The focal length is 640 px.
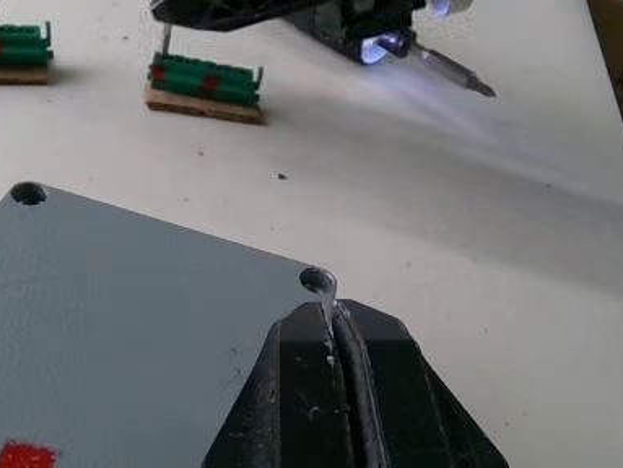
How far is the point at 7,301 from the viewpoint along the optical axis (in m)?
0.119

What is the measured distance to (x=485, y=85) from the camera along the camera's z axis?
329mm

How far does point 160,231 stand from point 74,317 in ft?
0.101

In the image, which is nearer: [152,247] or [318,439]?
[318,439]

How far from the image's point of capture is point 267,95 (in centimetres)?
29.7

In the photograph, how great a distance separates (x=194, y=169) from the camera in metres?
0.247

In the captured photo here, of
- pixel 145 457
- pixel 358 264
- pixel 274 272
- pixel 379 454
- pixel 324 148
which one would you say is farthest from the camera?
pixel 324 148

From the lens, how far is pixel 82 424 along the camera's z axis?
0.342ft

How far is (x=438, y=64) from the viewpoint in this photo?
33.2 cm

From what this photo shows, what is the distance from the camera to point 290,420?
65 mm

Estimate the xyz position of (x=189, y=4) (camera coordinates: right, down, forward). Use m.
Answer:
(-0.049, -0.091, 0.257)

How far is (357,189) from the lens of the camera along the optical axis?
0.263 metres

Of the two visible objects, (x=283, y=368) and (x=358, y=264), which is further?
(x=358, y=264)

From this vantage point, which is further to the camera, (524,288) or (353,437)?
(524,288)

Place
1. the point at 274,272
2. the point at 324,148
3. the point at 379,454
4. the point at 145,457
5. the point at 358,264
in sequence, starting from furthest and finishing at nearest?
the point at 324,148
the point at 358,264
the point at 274,272
the point at 145,457
the point at 379,454

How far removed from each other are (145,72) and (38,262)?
0.583 feet

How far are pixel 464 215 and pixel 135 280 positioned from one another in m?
0.172

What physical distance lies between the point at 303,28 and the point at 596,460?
255 mm

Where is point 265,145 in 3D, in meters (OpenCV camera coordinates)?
(-0.019, -0.036, 0.268)

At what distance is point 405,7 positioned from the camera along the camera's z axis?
269mm

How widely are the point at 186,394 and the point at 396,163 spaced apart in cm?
18.9

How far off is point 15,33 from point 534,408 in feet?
0.785

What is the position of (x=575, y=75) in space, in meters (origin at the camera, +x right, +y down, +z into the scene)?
(0.159, -0.095, 0.401)
